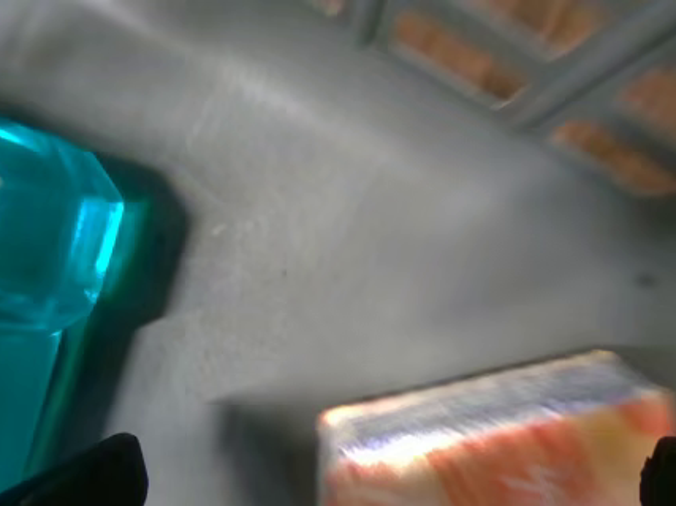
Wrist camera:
Input: Q: lateral offset of the teal bottle from the end effector's fingertips. Answer in centimeters.
Output: left: 6.2 cm
Input: Tell me the along-axis distance from the gripper's tips to the teal bottle. Answer in centimeters.
Output: 0.9 cm
